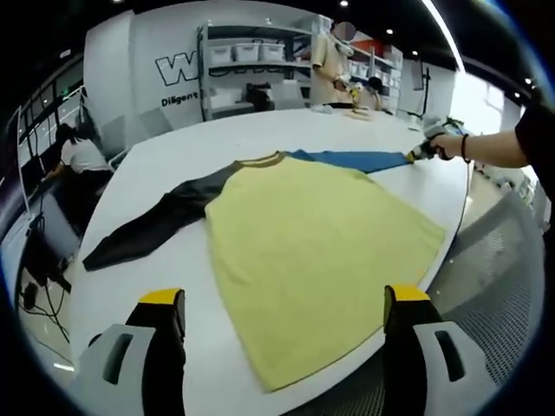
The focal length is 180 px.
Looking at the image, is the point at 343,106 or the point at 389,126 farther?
the point at 343,106

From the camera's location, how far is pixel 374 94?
2106mm

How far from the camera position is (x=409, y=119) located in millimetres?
1367

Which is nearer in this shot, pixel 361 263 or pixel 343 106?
pixel 361 263

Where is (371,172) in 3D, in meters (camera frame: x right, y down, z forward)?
(0.226, -0.088, 0.417)

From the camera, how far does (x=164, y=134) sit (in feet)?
2.739

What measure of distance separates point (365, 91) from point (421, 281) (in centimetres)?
289.0

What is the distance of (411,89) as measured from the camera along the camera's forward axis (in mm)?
3008

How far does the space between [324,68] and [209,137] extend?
1146 mm

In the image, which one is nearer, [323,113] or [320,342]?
[320,342]

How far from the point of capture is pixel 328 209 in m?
0.300

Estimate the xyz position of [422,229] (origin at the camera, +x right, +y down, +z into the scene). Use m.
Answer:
(0.251, 0.038, 0.254)

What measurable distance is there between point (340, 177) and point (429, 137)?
317 millimetres

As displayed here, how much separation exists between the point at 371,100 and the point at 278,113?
2.058 m

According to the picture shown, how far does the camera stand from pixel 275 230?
0.860 feet

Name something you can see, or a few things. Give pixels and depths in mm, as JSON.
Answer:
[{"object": "yellow shirt", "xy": [312, 238], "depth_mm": 250}, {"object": "white table", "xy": [174, 165], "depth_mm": 469}]

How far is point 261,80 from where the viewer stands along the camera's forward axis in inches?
93.53

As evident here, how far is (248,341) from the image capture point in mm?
143
